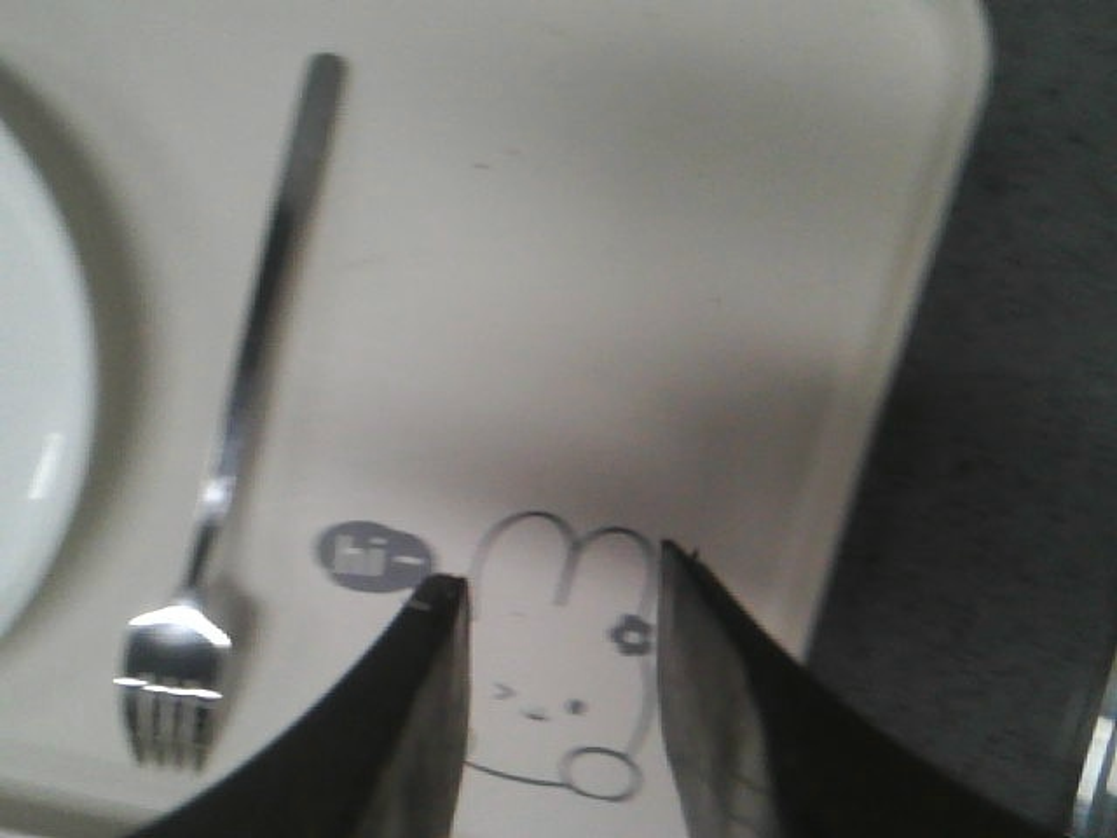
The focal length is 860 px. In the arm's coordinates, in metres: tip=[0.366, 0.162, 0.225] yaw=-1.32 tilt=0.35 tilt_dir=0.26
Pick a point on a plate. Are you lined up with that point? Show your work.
Plate: at (47, 365)
Going straight down, the gripper lands at: (574, 519)
Error right in the picture ≈ -0.127 m
Error up in the picture ≈ 0.043 m
Picture right, in the arm's axes = (cos(yaw), sin(yaw)) = (cos(-1.32), sin(-1.32)) = (0.248, -0.969)
Picture up, in the arm's axes = (-sin(yaw), cos(yaw)) = (0.969, 0.248)
Move = error right · picture right + error up · picture up = -0.127 · (0.248, -0.969) + 0.043 · (0.969, 0.248) = (0.010, 0.134) m
Target = tip + move = (0.366, 0.162) + (0.010, 0.134) = (0.376, 0.296) m
Distance to move = √(0.010² + 0.134²) = 0.134 m
Lined up (within 0.02 m)? 0.134 ≥ 0.02, so no
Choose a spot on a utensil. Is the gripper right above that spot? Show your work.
Utensil: at (177, 650)
Going straight down, the gripper lands at: (574, 519)
Error right in the picture ≈ -0.096 m
Error up in the picture ≈ -0.026 m
Picture right, in the arm's axes = (cos(yaw), sin(yaw)) = (cos(-1.32), sin(-1.32)) = (0.248, -0.969)
Picture up, in the arm's axes = (-sin(yaw), cos(yaw)) = (0.969, 0.248)
Move = error right · picture right + error up · picture up = -0.096 · (0.248, -0.969) + (-0.026) · (0.969, 0.248) = (-0.049, 0.087) m
Target = tip + move = (0.366, 0.162) + (-0.049, 0.087) = (0.317, 0.249) m
Distance to move = √((-0.049)² + 0.087²) = 0.100 m
Lined up (within 0.02 m)? 0.100 ≥ 0.02, so no
